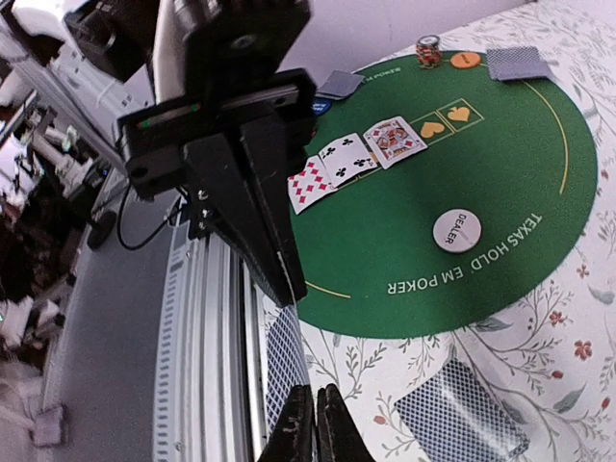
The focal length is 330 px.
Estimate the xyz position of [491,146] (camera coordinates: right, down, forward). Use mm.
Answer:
(206, -94, 326)

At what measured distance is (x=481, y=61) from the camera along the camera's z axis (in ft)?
1.367

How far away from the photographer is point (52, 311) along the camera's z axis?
0.612 metres

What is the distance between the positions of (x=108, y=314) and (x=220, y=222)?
48.7cm

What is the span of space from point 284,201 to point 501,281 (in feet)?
0.704

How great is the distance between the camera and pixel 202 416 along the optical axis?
0.305 metres

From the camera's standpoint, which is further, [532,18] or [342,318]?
[532,18]

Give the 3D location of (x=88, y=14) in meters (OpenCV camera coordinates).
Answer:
(-0.162, -0.157, 0.166)

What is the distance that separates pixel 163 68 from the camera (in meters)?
0.111

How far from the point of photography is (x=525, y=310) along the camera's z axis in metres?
0.224

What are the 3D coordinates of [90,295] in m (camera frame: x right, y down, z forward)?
(-0.458, 0.137, 0.574)

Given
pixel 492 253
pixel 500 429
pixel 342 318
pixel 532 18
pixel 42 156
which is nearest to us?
pixel 500 429

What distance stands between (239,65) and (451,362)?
23.2cm

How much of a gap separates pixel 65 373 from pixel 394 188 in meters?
0.666

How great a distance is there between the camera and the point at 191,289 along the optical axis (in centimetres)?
42.6

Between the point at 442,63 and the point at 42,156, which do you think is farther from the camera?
the point at 42,156

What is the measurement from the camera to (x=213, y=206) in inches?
6.29

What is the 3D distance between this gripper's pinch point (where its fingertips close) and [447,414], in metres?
0.167

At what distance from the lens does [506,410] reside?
189 mm

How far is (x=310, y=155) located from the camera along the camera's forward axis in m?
0.467

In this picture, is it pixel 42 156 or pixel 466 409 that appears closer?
pixel 466 409

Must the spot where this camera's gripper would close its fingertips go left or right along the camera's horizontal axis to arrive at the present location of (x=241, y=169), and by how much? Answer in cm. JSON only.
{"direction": "left", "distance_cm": 3.1}

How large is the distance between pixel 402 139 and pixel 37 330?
90.0 centimetres

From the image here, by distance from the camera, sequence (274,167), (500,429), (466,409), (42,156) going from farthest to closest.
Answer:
(42,156) > (466,409) > (500,429) > (274,167)

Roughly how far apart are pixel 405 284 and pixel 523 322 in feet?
0.371

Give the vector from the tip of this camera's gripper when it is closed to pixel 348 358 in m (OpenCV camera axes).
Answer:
(0.034, 0.063, 0.184)

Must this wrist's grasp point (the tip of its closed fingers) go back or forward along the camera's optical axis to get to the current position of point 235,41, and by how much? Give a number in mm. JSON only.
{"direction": "back", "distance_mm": 18}
